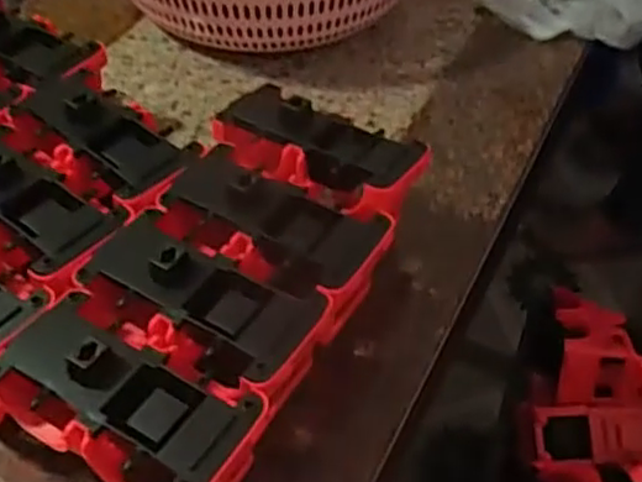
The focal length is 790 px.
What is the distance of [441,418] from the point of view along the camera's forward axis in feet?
4.291

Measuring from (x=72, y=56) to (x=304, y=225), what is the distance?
11.21 inches

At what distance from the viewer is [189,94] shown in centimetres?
78.0

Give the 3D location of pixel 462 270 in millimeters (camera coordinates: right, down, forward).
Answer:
(112, 23, 622)

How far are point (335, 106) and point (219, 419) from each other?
41.2cm

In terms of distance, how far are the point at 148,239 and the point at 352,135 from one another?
0.579 feet

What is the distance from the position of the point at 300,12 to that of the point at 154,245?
0.408 metres

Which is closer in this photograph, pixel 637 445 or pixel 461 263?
pixel 461 263

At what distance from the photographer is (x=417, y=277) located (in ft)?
2.016

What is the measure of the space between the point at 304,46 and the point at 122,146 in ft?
1.032

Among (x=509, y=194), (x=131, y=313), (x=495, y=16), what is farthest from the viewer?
(x=495, y=16)

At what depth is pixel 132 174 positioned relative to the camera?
1.867 ft

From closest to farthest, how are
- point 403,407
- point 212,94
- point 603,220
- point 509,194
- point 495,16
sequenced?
1. point 403,407
2. point 509,194
3. point 212,94
4. point 495,16
5. point 603,220

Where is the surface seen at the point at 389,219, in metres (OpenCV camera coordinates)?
(0.047, -0.015, 0.536)

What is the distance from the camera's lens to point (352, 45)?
2.770 ft

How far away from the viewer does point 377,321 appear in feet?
1.931

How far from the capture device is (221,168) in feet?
1.870

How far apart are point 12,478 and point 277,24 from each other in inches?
20.66

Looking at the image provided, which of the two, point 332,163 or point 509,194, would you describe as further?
point 509,194

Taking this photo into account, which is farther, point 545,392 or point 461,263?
point 545,392

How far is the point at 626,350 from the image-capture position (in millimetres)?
844

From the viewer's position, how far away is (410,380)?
55.6 centimetres

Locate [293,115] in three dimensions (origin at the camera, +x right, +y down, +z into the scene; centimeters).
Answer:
(-2.1, -9.6, 60.1)
